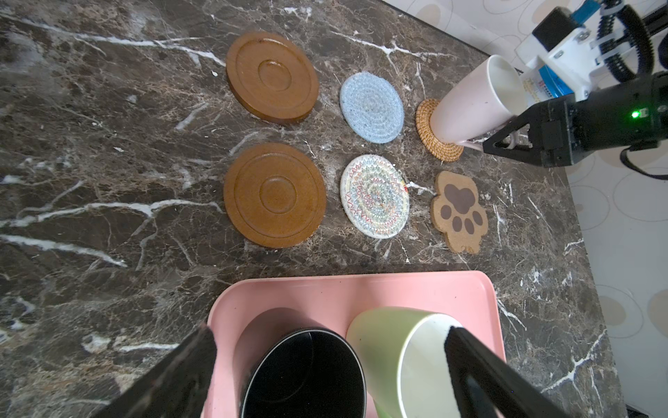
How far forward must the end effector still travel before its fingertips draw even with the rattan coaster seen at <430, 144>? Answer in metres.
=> 0.312 metres.
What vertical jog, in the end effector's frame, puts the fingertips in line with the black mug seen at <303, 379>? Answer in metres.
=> 0.148 metres down.
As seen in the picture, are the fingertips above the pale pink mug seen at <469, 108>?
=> No.
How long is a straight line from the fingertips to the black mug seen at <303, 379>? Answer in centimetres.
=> 16.5 centimetres.
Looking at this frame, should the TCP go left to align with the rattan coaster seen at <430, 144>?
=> No.
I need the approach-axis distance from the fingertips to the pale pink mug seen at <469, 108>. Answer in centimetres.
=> 26.8 centimetres.
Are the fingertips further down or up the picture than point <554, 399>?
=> Up.
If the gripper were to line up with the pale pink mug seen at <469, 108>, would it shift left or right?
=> Right.
